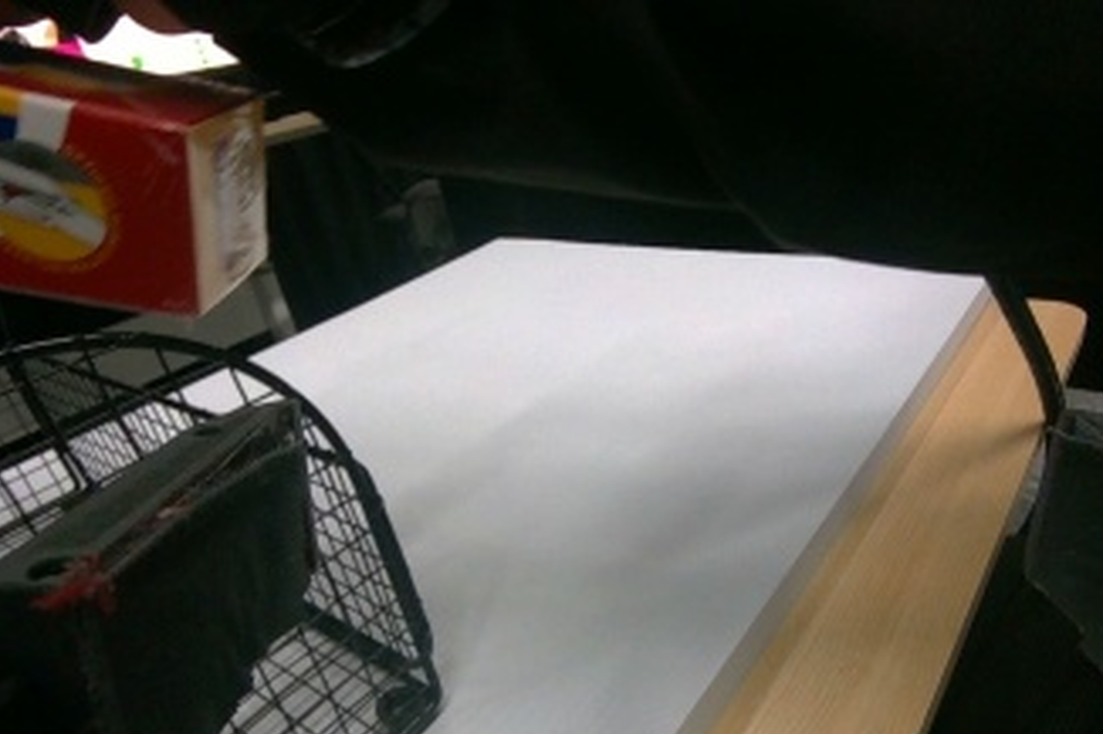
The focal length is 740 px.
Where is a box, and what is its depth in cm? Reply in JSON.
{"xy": [76, 167], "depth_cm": 17.1}
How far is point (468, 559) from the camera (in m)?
0.33
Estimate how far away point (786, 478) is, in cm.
35.2
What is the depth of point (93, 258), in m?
0.18
